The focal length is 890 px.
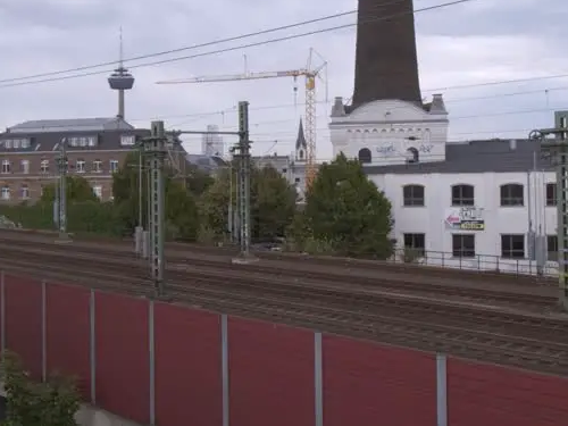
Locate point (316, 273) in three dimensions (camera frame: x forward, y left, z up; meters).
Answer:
(31.95, -1.11, -2.11)

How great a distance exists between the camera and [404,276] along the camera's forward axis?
3134cm

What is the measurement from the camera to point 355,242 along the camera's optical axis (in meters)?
53.5

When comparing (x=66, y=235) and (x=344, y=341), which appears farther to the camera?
(x=66, y=235)

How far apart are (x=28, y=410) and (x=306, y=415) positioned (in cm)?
855

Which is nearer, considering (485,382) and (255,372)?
(485,382)

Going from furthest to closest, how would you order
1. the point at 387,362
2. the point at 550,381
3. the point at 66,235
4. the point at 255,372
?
the point at 66,235, the point at 255,372, the point at 387,362, the point at 550,381

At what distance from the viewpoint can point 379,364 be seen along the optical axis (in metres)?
13.3

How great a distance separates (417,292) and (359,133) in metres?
46.8

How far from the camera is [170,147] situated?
2569cm

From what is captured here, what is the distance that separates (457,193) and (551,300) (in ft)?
112

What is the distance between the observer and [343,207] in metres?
53.2

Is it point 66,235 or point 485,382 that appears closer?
point 485,382

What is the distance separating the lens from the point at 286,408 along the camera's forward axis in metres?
14.9

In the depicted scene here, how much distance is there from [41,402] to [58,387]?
506 mm

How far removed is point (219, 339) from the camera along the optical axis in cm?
1645

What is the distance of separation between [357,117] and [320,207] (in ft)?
64.5

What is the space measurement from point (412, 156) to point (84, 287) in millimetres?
47282

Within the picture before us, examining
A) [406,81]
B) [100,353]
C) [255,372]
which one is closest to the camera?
[255,372]

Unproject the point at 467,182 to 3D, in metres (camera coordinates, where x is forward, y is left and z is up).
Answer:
(58.25, -11.66, 2.01)

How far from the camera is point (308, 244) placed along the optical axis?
1972 inches

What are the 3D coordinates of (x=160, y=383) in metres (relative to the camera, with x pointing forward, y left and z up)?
(18.11, 2.50, -3.43)

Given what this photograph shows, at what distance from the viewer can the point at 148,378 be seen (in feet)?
60.7
